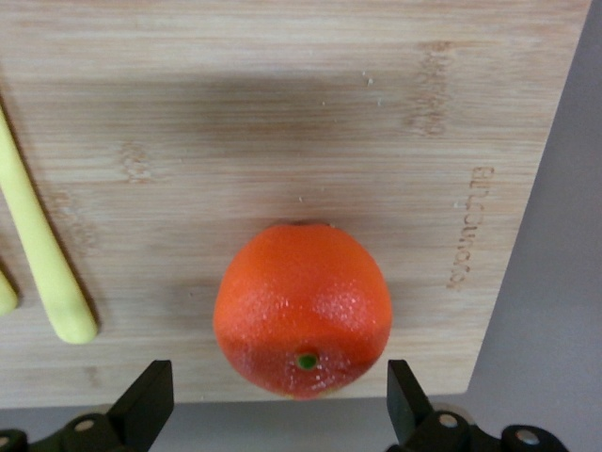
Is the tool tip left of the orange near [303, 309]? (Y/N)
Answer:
Y.
